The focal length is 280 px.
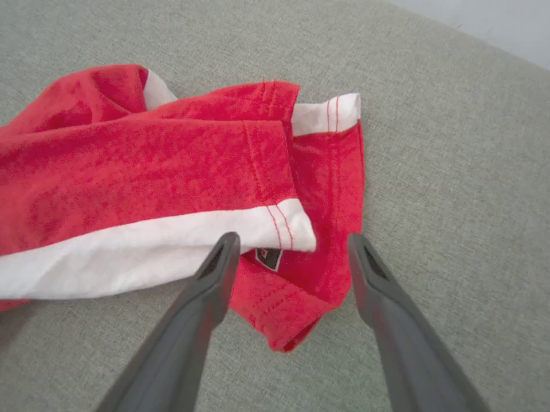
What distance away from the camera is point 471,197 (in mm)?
140

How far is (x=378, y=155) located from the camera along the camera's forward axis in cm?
15.6

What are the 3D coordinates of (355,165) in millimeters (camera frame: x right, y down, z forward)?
(45, -23, 158)

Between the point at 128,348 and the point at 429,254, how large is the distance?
0.503 feet

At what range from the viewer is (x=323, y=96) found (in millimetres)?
176

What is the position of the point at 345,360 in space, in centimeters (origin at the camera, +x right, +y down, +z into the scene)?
(3.1, 6.9, 11.8)

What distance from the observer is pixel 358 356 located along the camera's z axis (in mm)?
118

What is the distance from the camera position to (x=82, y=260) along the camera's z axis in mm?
136

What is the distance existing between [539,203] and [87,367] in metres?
0.243

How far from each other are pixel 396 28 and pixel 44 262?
25.8 cm

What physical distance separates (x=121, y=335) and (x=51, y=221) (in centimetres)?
6.5

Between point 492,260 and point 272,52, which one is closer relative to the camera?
point 492,260

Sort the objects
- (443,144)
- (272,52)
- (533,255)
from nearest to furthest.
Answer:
1. (533,255)
2. (443,144)
3. (272,52)

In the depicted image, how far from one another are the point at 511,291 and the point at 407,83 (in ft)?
0.436

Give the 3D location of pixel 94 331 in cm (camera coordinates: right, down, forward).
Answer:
(-9.0, 6.3, 13.9)

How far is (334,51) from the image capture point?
0.635ft

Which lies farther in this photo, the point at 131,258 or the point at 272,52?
the point at 272,52

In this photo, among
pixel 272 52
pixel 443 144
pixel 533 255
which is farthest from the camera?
pixel 272 52

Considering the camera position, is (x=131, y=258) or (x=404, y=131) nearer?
(x=131, y=258)

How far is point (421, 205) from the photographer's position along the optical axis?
0.141m

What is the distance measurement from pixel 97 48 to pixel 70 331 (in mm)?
195

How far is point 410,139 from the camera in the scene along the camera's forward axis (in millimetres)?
158

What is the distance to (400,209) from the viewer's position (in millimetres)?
142
